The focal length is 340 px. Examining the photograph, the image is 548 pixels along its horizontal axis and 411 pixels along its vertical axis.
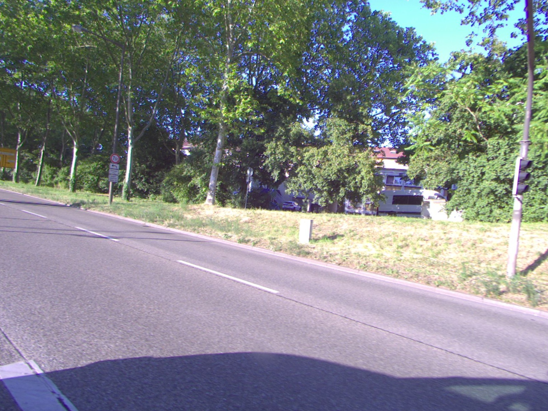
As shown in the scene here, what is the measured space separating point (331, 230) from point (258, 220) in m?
4.04

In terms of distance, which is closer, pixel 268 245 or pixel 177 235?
pixel 268 245

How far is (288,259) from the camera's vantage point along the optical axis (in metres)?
10.5

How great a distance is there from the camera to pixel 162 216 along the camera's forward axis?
53.2 ft

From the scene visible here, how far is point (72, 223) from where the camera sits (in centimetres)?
1309

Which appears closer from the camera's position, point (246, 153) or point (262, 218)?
point (262, 218)

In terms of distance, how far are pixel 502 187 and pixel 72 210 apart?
22627mm

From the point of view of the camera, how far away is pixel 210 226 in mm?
14609

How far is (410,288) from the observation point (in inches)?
312

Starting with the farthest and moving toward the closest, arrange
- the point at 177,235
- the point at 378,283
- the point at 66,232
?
1. the point at 177,235
2. the point at 66,232
3. the point at 378,283

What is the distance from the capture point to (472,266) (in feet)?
27.3

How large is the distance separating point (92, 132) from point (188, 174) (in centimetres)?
2936

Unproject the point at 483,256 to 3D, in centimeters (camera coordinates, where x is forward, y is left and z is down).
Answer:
(995, -638, 150)

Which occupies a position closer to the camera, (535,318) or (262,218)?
(535,318)

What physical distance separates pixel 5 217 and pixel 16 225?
2.77m

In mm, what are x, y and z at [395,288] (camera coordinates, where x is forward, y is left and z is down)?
(7675, -2822, 1847)

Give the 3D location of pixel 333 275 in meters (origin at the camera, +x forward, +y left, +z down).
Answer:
(8.34, -1.48, 1.69)

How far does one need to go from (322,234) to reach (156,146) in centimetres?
3154

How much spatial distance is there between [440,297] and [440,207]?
17.4 m

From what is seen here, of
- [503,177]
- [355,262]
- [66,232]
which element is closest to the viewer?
[355,262]

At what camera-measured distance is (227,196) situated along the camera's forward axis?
3299cm

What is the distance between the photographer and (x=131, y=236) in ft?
37.6

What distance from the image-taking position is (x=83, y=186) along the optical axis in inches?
1771
